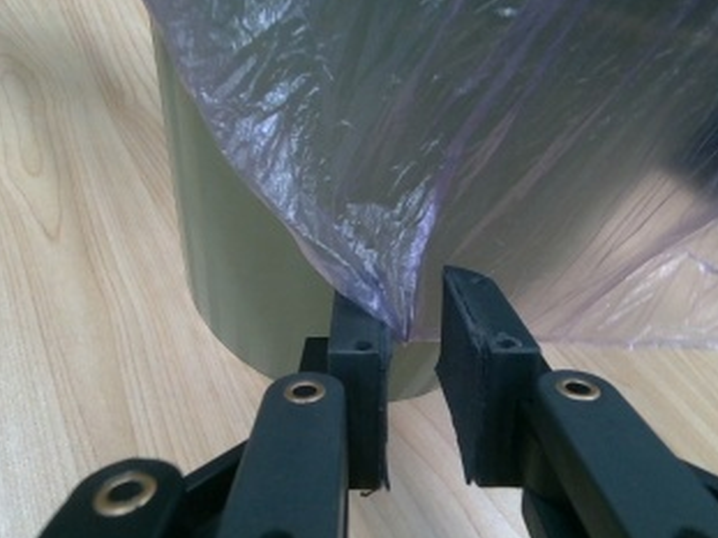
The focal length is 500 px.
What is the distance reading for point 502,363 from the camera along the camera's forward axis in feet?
0.24

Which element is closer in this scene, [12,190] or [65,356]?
[65,356]

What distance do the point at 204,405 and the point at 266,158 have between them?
0.13 m

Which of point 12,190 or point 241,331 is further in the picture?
point 12,190

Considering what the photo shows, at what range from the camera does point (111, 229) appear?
244 millimetres

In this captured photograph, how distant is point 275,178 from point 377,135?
0.068ft

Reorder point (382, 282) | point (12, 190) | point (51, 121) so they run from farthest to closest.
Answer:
1. point (51, 121)
2. point (12, 190)
3. point (382, 282)

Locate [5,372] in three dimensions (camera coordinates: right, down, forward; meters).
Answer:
(-0.130, 0.038, 0.186)

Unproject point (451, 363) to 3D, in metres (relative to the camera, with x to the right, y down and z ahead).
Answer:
(0.017, 0.017, 0.091)

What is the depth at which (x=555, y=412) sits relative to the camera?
0.06 m

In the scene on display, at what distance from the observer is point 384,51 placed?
0.277 feet

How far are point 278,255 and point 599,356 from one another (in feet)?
0.65

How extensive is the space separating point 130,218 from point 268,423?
220mm

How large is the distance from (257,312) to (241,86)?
0.355ft

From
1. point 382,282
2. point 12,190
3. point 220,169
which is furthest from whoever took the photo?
point 12,190

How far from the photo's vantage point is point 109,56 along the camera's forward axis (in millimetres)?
351

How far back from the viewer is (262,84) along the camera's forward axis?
89 mm

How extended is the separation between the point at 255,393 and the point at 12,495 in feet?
0.28

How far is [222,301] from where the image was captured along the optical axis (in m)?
0.20

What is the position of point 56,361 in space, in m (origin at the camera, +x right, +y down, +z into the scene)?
(-0.116, 0.035, 0.194)

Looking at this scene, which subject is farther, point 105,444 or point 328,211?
point 105,444

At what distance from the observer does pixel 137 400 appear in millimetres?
192

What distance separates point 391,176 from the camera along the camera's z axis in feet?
0.31
